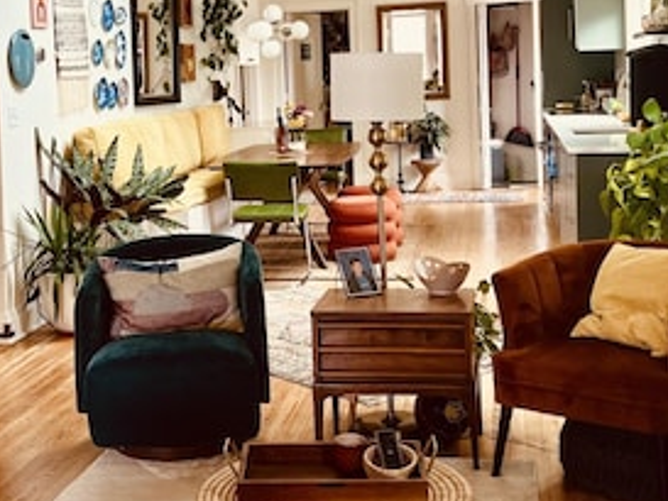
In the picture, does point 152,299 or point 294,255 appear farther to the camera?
point 294,255

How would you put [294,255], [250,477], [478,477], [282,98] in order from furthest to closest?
[282,98]
[294,255]
[478,477]
[250,477]

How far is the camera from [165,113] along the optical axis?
8756 millimetres

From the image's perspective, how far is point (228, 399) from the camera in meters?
4.11

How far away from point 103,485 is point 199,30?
6500 millimetres

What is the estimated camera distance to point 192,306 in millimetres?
4244

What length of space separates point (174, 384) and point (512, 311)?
1.25m

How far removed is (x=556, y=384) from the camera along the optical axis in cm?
377

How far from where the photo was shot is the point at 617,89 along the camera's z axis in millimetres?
10610

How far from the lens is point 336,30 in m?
12.4

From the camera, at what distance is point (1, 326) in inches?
241

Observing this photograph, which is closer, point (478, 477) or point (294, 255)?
point (478, 477)

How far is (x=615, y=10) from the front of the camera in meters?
10.2

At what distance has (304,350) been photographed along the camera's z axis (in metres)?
5.77

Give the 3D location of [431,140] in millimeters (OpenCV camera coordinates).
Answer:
(1075, -1232, 12161)

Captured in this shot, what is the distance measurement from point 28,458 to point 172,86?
200 inches

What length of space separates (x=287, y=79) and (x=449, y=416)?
859 cm

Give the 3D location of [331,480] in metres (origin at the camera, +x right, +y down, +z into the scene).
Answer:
(-0.01, 0.57, 2.85)

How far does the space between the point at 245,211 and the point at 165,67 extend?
5.76ft

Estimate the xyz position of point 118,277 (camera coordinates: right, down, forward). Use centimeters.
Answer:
(-84, 10, 425)

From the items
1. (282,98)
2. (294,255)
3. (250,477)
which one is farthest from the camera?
(282,98)

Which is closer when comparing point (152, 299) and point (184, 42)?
point (152, 299)

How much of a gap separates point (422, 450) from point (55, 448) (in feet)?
6.36
